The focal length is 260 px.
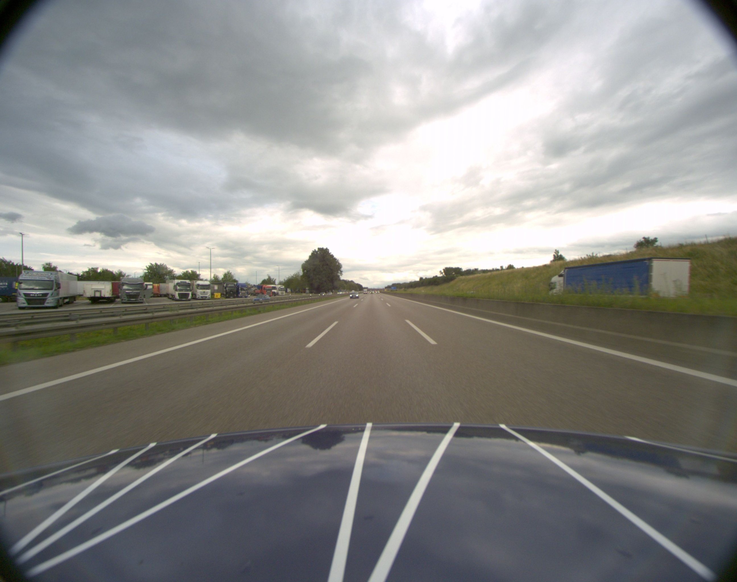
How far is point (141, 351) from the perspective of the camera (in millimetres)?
7957

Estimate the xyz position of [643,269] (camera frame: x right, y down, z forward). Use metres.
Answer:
(19.25, -1.69, 18.23)

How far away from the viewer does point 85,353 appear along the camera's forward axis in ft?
25.6

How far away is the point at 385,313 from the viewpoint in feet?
61.1

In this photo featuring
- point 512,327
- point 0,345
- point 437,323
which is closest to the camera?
point 0,345

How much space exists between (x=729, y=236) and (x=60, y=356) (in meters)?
60.6

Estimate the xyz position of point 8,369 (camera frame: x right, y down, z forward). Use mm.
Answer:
(-8635, 1817, 6190)

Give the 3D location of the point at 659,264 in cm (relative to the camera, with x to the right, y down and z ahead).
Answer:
(1922, -194, 1720)

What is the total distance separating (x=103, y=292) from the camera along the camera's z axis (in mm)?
34712

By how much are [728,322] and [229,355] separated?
1075 cm

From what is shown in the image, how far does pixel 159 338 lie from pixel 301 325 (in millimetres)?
5578

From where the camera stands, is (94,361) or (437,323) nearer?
(94,361)

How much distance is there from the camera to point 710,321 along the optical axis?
201 inches

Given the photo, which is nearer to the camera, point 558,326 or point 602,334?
point 602,334

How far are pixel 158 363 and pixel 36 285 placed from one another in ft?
114

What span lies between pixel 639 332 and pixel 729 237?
48.4 meters

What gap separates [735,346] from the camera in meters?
4.31

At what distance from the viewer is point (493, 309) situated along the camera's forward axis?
512 inches

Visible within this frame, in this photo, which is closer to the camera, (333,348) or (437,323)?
(333,348)

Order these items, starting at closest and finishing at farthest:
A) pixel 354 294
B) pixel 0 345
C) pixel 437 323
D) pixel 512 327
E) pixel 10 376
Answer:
pixel 10 376
pixel 0 345
pixel 512 327
pixel 437 323
pixel 354 294

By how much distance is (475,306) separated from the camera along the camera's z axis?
1538 centimetres

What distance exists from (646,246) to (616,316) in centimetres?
6597

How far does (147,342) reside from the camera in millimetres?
9266
